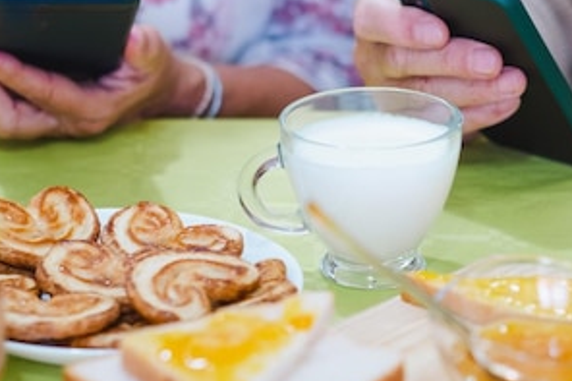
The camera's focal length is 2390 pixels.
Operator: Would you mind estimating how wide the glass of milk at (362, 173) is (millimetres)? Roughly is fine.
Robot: 98 millimetres
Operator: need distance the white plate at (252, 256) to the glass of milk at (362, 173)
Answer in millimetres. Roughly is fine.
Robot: 71 millimetres
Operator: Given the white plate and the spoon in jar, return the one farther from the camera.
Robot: the white plate
